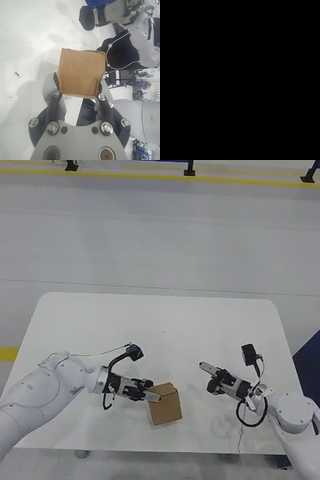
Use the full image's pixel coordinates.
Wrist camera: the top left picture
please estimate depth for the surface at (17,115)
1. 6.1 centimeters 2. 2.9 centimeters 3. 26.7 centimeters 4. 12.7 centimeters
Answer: 4
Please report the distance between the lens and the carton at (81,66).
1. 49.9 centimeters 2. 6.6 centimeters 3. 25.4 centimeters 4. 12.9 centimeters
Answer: 4
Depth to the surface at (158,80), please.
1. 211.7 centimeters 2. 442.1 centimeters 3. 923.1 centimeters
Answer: 2
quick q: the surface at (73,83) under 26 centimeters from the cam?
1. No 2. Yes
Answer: 2
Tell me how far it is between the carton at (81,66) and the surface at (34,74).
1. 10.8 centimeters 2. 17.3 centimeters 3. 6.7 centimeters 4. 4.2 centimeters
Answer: 1
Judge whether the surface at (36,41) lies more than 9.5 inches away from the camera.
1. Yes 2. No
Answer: 2
